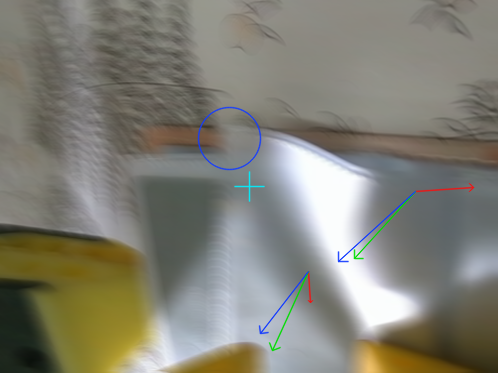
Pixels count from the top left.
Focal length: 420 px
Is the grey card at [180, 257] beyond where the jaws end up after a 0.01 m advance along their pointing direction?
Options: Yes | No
Yes
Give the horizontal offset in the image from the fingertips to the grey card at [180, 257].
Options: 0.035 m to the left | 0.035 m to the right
0.035 m to the left
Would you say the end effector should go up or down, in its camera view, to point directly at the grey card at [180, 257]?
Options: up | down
up
